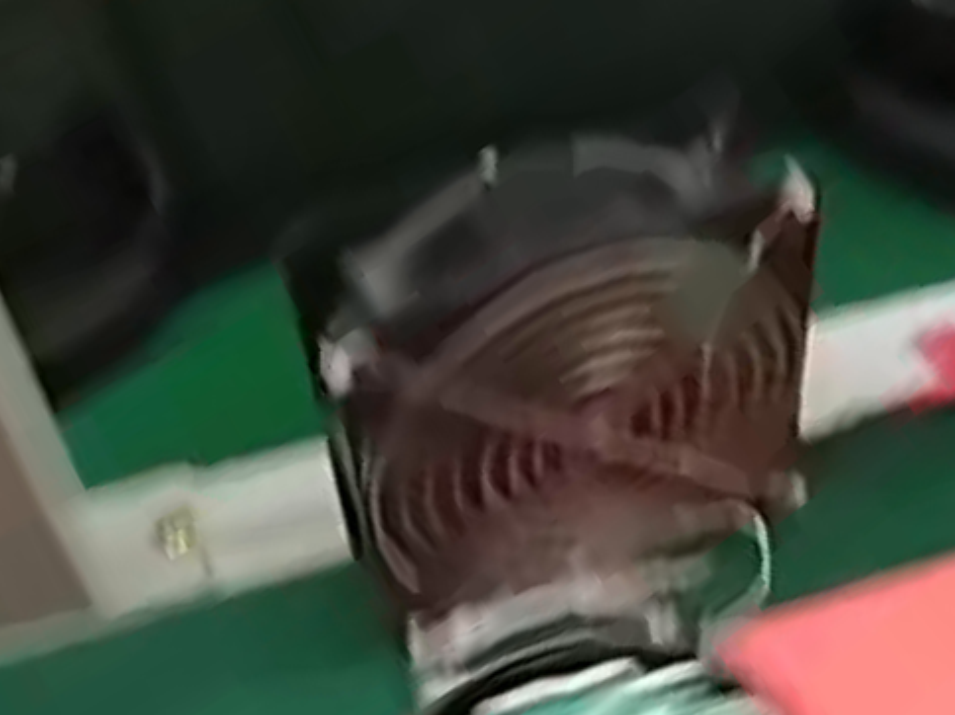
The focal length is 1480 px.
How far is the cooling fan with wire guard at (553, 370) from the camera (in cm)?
36.9
